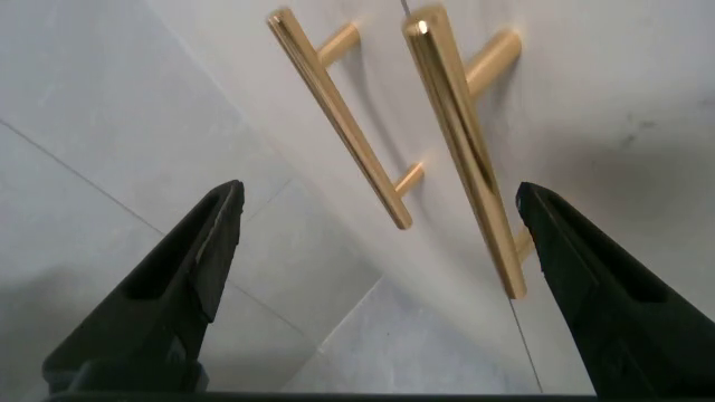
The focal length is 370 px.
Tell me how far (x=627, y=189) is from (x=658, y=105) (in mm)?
41

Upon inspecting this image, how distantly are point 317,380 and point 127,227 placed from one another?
1.632 feet

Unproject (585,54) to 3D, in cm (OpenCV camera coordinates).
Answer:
(6.9, -4.4, 10.8)

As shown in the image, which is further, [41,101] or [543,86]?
[41,101]

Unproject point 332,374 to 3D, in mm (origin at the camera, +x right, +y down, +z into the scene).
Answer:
(-50, 364, 754)

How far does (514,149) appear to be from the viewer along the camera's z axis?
0.16 metres

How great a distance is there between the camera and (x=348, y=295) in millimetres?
758

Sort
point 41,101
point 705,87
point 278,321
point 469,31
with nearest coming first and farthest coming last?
point 705,87 < point 469,31 < point 41,101 < point 278,321

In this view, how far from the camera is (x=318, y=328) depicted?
0.76 m

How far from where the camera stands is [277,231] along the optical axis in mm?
599

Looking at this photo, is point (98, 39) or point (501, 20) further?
point (98, 39)

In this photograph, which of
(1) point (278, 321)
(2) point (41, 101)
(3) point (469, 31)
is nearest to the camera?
(3) point (469, 31)

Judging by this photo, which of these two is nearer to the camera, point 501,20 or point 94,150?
point 501,20

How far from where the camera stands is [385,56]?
0.587 ft

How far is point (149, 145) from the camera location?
0.45 m

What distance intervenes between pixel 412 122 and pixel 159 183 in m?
0.39

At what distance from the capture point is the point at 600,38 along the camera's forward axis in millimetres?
102

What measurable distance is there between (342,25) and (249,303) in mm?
562

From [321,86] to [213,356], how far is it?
631mm

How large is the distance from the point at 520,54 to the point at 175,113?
43.5 centimetres

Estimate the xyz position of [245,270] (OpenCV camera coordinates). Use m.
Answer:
(-0.185, 0.118, 0.605)

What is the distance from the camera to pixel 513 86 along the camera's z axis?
0.14 m

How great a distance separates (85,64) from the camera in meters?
0.39
